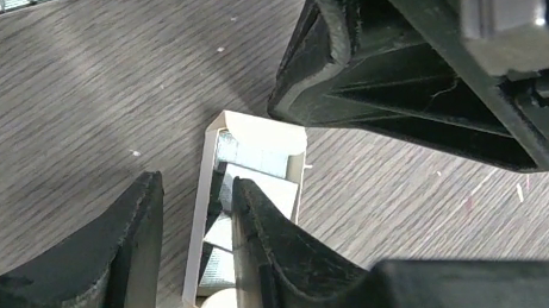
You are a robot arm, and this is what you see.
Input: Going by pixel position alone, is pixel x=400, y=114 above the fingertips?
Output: yes
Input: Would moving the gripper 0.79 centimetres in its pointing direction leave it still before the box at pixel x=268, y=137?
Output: yes
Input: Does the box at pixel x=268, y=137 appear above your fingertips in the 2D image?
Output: yes
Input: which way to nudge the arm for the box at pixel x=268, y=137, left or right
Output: right
